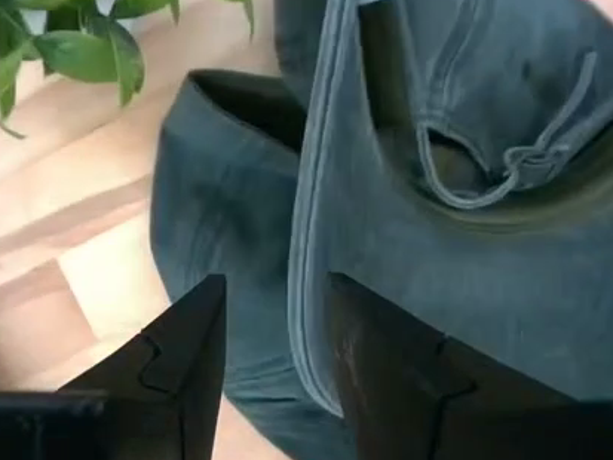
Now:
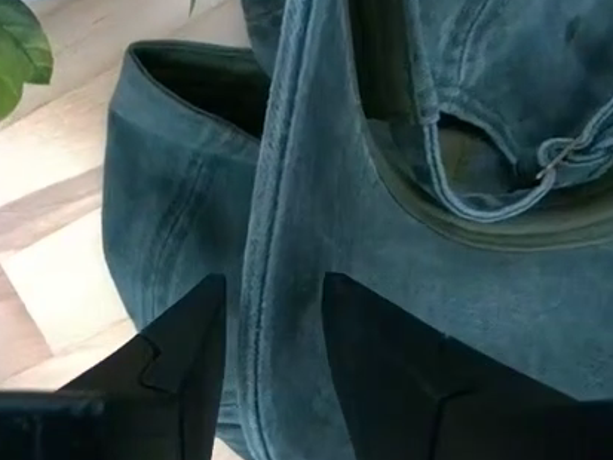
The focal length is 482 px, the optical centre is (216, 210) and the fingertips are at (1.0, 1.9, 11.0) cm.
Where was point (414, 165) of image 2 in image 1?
[411, 164]
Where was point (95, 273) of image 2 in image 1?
[140, 267]
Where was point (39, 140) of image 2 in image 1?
[96, 154]
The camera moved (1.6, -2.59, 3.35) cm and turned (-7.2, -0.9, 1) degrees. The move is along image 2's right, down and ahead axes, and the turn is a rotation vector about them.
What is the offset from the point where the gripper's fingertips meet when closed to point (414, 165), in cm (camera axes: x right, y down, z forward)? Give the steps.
In image 1: (411, 164)
Lens distortion: small
With the camera's turn undone = (411, 164) rotated by (7.2, 0.9, -1) degrees = (423, 98)
Parallax in y = 98 - 165 = -67 px
Pixels from centre = 98 - 210 = -112 px
Depth = (focal length * move down - pixels from centre * move ahead) / parallax = (482 * (-2.59) - (-112) * 3.35) / (-67) = (-1248.38 - (-375.2)) / (-67) = -873.18 / (-67) = 13.0 cm
Right of the camera = (x - centre x) * depth / focal length = (414 - 216) * 13.0 / 482 = 5.3 cm
Down from the camera = (y - centre y) * depth / focal length = (165 - 210) * 13.0 / 482 = -1.2 cm
Offset = (right, down, depth) - fingertips = (5.3, -1.2, 13.0) - (1.0, 1.9, 11.0) = (4.3, -3.1, 2.0) cm
Between the fingers? no
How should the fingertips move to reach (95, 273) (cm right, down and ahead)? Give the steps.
In image 1: (140, 267)
Lens distortion: small
With the camera's turn undone = (140, 267) rotated by (7.2, 0.9, -1) degrees = (149, 207)
Parallax in y = 207 - 273 = -66 px
Pixels from centre = 207 - 210 = -3 px
Depth = (focal length * move down - pixels from centre * move ahead) / parallax = (482 * (-2.59) - (-3) * 3.35) / (-66) = (-1248.38 - (-10.05)) / (-66) = -1238.33 / (-66) = 18.8 cm
Right of the camera = (x - centre x) * depth / focal length = (95 - 216) * 18.8 / 482 = -4.7 cm
Down from the camera = (y - centre y) * depth / focal length = (273 - 210) * 18.8 / 482 = 2.5 cm
Offset = (right, down, depth) - fingertips = (-4.7, 2.5, 18.8) - (1.0, 1.9, 11.0) = (-5.7, 0.6, 7.8) cm
Between the fingers? no
